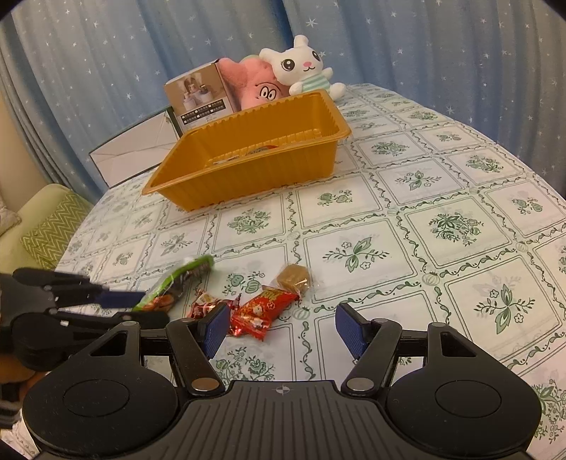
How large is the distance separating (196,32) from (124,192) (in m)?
0.577

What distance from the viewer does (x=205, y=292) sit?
0.234m

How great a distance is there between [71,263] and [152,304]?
1.092ft

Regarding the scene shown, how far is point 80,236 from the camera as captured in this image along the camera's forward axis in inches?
17.88

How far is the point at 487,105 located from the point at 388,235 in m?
0.857

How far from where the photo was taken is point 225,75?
0.499 meters

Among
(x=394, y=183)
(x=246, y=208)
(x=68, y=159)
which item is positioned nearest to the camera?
(x=394, y=183)

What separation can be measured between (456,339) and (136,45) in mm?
1100

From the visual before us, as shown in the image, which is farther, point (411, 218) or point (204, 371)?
point (411, 218)

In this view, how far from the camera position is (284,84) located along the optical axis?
50.3cm

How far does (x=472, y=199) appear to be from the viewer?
0.711 ft

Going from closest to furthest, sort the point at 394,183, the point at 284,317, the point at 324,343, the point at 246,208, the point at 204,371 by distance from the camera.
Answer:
the point at 204,371, the point at 324,343, the point at 284,317, the point at 394,183, the point at 246,208

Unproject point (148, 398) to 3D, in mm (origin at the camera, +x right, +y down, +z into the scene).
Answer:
(-31, 35, 47)

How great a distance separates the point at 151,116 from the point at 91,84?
69.0 centimetres

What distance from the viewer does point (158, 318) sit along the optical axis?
0.689 feet

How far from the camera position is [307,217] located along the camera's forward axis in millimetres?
272

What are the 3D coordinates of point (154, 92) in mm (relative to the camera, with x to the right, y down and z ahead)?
(-474, -564, 775)

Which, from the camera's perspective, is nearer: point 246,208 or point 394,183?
point 394,183

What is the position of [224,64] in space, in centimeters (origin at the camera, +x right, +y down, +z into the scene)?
(-13.0, -40.4, 48.4)

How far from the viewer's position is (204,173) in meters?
0.288

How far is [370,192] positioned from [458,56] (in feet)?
2.327

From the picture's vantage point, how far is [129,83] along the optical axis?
2.436ft

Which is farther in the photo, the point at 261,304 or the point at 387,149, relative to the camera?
the point at 387,149
